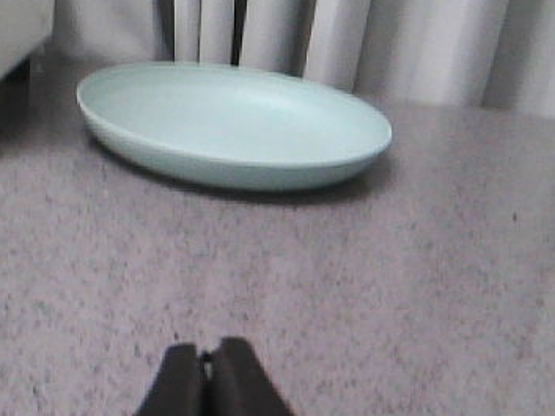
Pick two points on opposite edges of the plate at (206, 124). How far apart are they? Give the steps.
Real span ≈ 19.4 cm
Edge pixels: (81, 112), (388, 143)
Span in the image = √((388 − 81)² + (143 − 112)²) = 309 px
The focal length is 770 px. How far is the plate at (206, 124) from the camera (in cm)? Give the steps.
Distance from the camera = focal length × real span ÷ span in the image = 770 × 19.4 ÷ 309 = 48.3 cm
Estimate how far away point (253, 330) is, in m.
0.32
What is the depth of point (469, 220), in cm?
45.0
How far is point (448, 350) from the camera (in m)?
0.32
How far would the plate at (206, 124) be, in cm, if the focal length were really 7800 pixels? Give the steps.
Distance from the camera = focal length × real span ÷ span in the image = 7800 × 19.4 ÷ 309 = 489.7 cm
